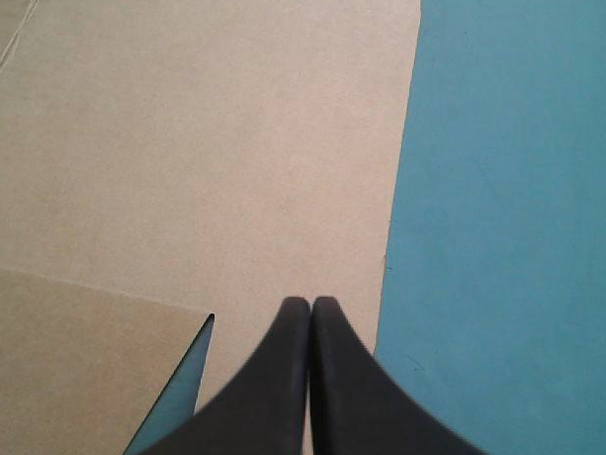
**Question:** What depth would a depth sensor at the camera report for the board located at [187, 137]? Roughly is fine.
**Answer:** about 336 mm

**Question:** Quick one: depth of the spot at [433, 351]? Roughly is fine.
**Answer:** about 313 mm

**Question:** Checking: how far is the spot at [204, 338] from my camera right now? Roughly is fine.
**Answer:** about 294 mm

